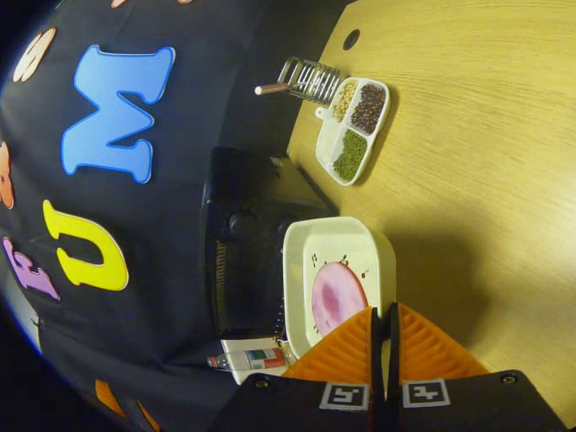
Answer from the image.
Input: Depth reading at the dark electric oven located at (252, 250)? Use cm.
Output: Approx. 40 cm.
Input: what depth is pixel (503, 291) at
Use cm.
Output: Approx. 16 cm.
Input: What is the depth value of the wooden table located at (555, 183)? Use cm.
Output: Approx. 12 cm.
